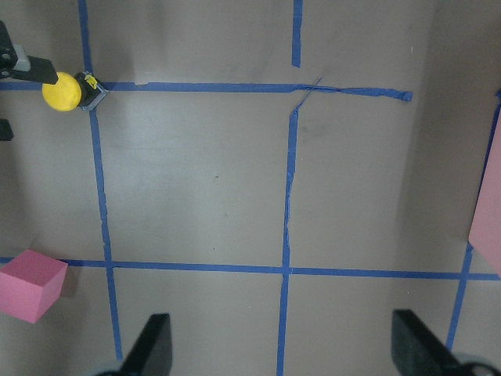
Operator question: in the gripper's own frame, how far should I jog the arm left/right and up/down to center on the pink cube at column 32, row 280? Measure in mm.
293 mm left, 88 mm down.
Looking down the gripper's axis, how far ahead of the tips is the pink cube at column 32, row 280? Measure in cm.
Approximately 28.8 cm.
